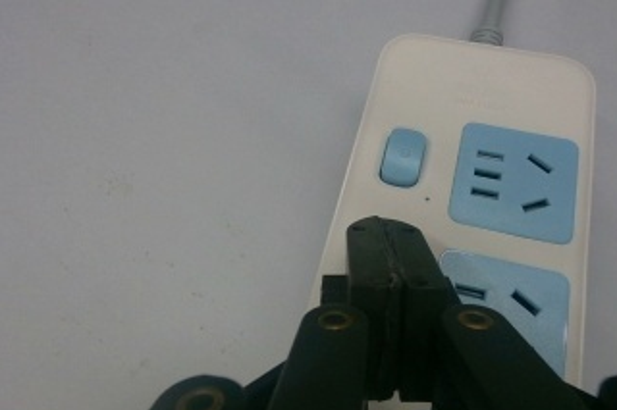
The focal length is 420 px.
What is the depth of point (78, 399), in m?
0.132
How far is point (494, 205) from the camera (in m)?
0.117
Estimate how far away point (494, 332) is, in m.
0.067
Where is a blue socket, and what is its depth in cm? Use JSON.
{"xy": [513, 181], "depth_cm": 11.9}
